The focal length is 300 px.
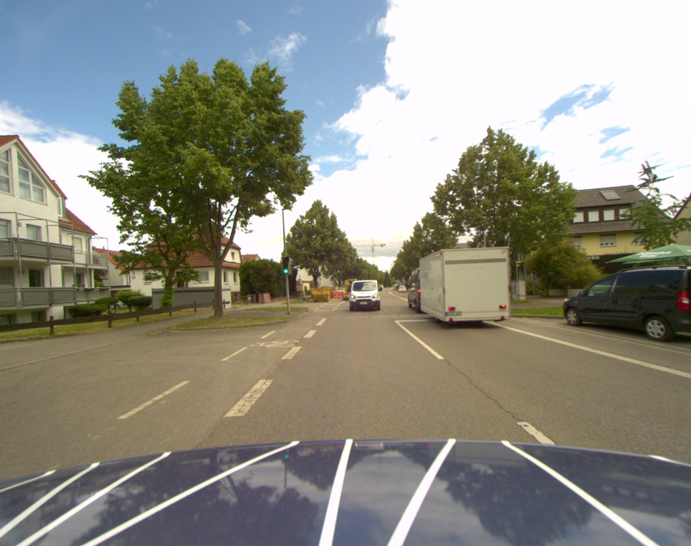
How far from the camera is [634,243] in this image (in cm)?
3190

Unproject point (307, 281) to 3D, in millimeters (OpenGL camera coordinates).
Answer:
(-7401, -1770, -60101)

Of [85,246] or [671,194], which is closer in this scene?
[85,246]

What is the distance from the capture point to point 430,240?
4052 cm

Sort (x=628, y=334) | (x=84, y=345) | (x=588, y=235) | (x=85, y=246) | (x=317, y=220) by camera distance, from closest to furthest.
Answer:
(x=628, y=334), (x=84, y=345), (x=85, y=246), (x=588, y=235), (x=317, y=220)

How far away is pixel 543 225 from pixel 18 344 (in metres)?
26.7

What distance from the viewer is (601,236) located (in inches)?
1277

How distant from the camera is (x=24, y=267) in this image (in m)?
18.6

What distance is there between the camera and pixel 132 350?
900 cm

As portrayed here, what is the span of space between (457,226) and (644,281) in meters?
12.6

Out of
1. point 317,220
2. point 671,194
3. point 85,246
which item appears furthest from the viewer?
point 317,220

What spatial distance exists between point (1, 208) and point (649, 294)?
2910cm

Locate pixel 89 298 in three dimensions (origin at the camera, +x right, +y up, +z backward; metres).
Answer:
(-19.29, -1.95, -23.13)

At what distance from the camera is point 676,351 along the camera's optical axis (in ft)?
22.1

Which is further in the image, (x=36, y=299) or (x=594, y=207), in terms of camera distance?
(x=594, y=207)

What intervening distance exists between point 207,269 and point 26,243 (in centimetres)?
1658

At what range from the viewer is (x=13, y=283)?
17992mm

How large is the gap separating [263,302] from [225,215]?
17213 millimetres

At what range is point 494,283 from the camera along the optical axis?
378 inches

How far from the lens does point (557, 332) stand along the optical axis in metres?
9.60

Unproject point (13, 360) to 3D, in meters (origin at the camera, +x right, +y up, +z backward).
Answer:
(-8.53, -2.26, -7.83)

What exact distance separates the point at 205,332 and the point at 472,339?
979 centimetres

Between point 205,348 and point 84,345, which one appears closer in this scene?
point 205,348
